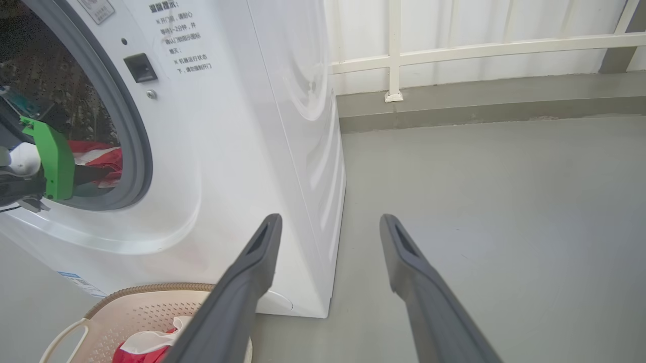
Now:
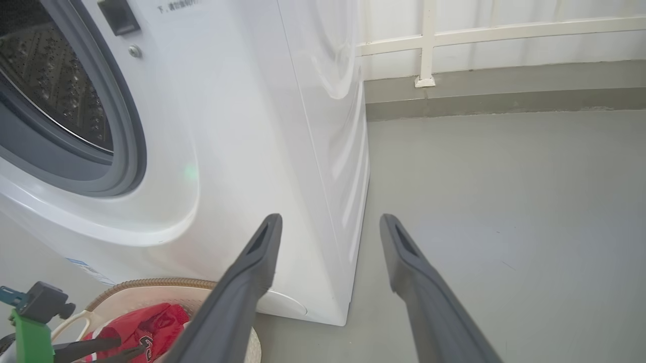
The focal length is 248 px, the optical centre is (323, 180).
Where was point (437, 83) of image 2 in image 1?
[405, 98]
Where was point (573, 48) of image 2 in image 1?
[522, 65]
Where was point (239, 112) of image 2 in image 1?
[236, 140]
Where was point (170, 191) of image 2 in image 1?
[171, 203]
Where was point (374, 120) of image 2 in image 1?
[348, 132]
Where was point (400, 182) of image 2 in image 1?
[374, 188]
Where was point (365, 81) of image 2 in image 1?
[339, 97]
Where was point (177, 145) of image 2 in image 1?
[181, 164]
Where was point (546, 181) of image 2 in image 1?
[499, 183]
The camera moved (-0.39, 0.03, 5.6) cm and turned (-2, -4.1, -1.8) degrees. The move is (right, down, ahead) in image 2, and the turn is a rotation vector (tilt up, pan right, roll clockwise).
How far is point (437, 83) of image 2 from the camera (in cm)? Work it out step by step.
Same point in image 1: (405, 98)
Lens distortion: small
With the camera's turn undone = (405, 98) rotated by (2, 4.1, 1.8) degrees = (429, 89)
Disparity in x = 429 − 437 = -8 px, too small to triangulate
Estimated depth ≈ 83.7 cm
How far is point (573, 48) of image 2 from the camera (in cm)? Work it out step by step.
Same point in image 1: (522, 65)
Lens distortion: too large to triangulate
Estimated depth ≈ 76.4 cm
